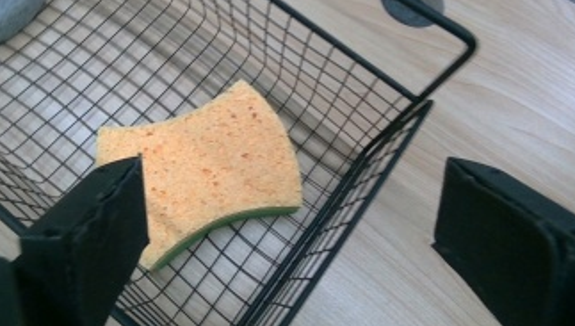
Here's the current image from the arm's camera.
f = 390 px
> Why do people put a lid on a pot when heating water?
A lid keeps heat and steam in, so the water boils sooner.
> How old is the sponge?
The photo can't show that.
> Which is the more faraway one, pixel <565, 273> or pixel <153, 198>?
pixel <153, 198>
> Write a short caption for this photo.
Sponge in a black wire basket
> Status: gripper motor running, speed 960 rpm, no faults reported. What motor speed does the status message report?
960 rpm
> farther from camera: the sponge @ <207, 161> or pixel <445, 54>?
pixel <445, 54>
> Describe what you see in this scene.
A black wire mesh basket sits on a light wood-grain surface, with an orange and green sponge lying inside it. Dark gripper fingers reach in from the left and right edges. Part of a rounded grey-blue object shows in the top left corner, and part of a grey round shape is at the top right.
